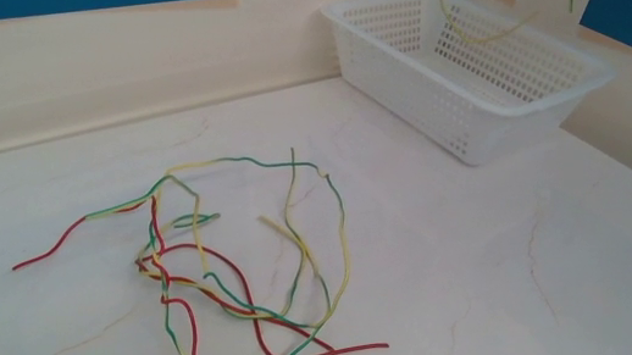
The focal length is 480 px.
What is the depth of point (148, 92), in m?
0.61
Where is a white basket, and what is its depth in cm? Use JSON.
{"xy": [539, 76], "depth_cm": 70.5}
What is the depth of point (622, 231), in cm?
54.7
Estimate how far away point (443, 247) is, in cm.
49.2
